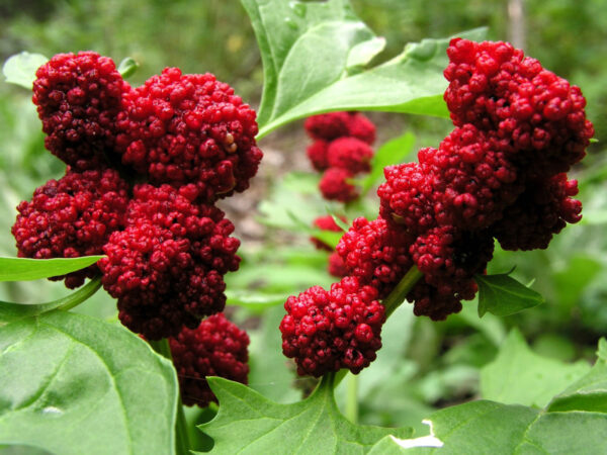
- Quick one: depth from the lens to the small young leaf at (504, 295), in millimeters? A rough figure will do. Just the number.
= 115
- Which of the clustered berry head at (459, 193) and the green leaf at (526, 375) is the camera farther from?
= green leaf
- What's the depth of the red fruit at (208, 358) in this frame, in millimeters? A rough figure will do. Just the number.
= 134
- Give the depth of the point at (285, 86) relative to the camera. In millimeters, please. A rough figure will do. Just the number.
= 144
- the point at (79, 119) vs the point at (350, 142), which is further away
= point at (350, 142)
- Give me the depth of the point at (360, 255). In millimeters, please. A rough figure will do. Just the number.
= 119
